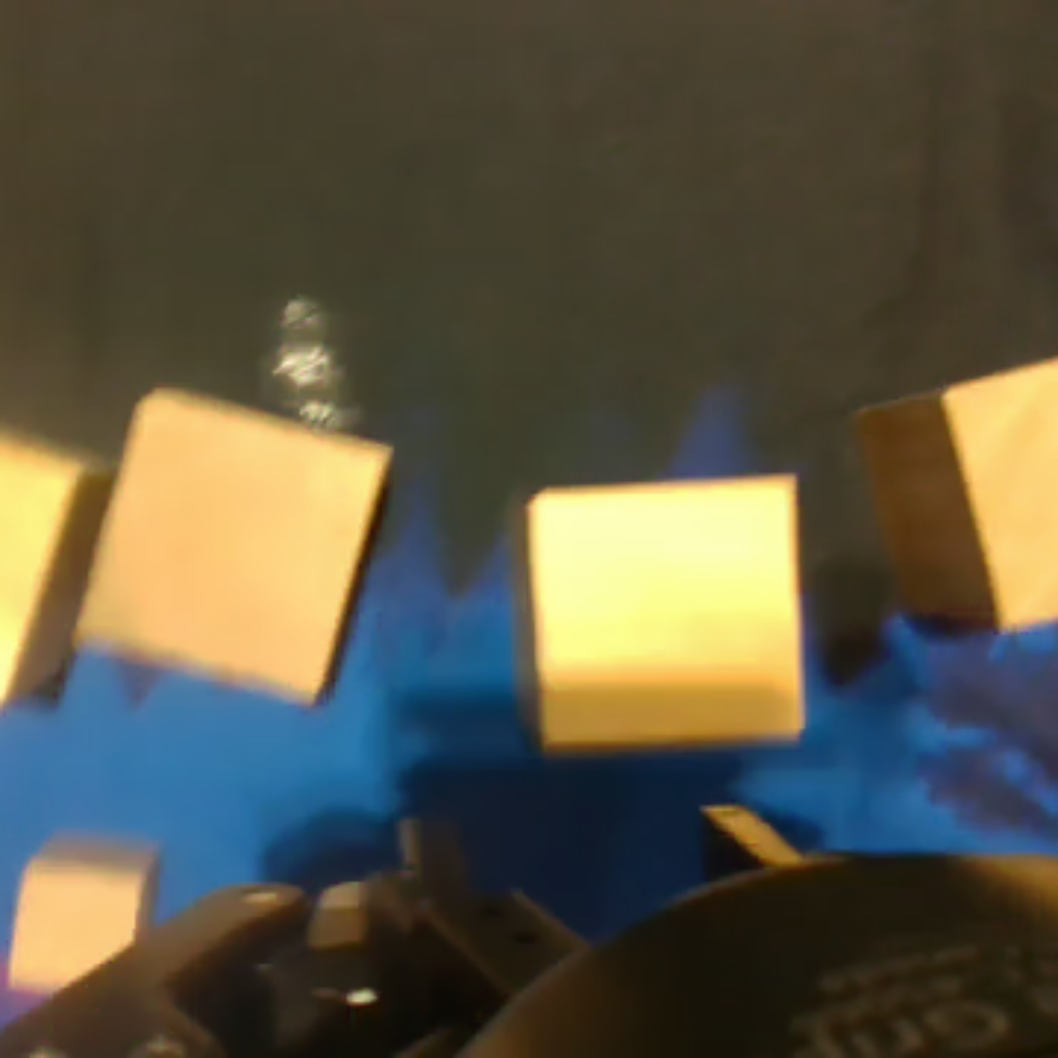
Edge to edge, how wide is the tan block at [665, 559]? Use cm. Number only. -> 6.3
